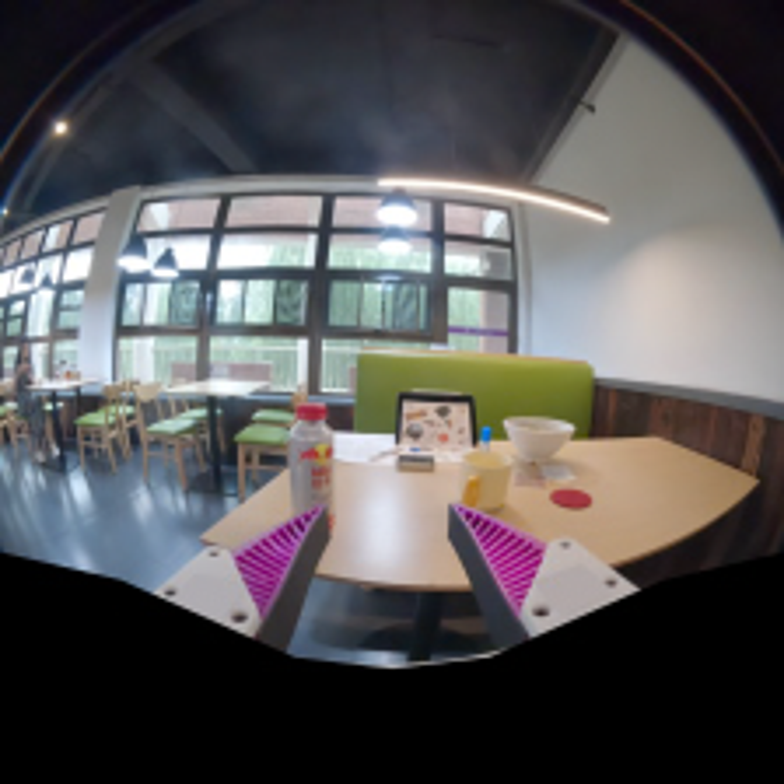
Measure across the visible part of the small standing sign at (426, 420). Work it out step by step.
Real size ≈ 24.3 cm
Edge pixels: (397, 420), (474, 420)
Size in pixels = 474 - 397 = 77 px
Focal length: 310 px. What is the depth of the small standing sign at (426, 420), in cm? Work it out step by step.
Depth = focal length · real size / size in pixels = 310 · 24.3 / 77 = 97.8 cm
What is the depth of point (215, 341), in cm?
304.0
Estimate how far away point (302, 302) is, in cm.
313.4
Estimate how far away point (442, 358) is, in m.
1.420
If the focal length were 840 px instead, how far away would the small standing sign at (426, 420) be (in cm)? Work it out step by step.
Depth = focal length · real size / size in pixels = 840 · 24.3 / 77 = 265.1 cm
